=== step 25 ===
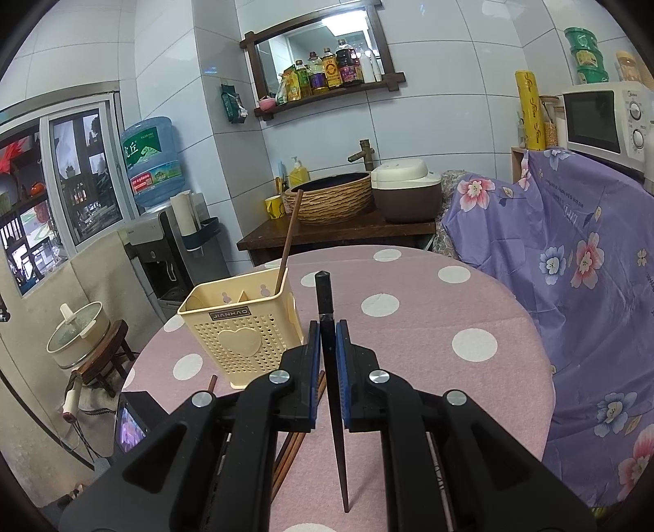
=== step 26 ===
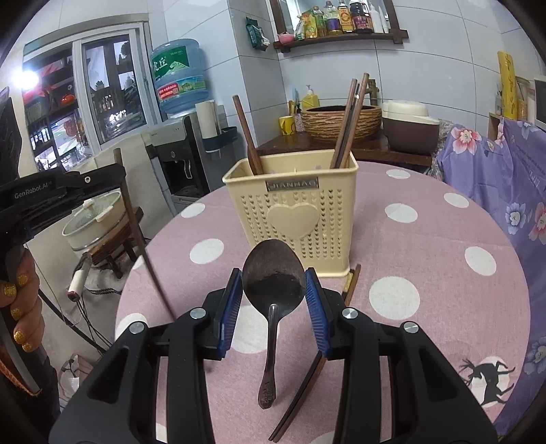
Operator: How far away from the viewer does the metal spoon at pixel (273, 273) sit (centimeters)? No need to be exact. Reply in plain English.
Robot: Close to 12 cm.
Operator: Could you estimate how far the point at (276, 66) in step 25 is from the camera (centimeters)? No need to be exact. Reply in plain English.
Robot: Looks like 103 cm.
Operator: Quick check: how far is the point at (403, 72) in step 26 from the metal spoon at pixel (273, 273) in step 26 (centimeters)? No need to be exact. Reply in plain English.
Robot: Roughly 125 cm.
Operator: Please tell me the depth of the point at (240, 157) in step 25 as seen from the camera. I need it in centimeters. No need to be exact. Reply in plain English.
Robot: About 107 cm from the camera.
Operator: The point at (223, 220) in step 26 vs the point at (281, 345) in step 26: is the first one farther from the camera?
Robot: Yep
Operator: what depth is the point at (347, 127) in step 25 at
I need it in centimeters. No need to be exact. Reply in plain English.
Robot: It's 111 cm away.
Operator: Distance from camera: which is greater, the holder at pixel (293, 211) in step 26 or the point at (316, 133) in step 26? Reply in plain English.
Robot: The point at (316, 133) in step 26 is further away.
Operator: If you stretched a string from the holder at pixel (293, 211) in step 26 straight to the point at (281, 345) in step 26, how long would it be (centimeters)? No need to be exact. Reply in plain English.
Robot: That's roughly 15 cm.
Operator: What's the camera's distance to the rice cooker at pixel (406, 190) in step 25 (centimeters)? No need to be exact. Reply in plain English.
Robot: Roughly 71 cm from the viewpoint.
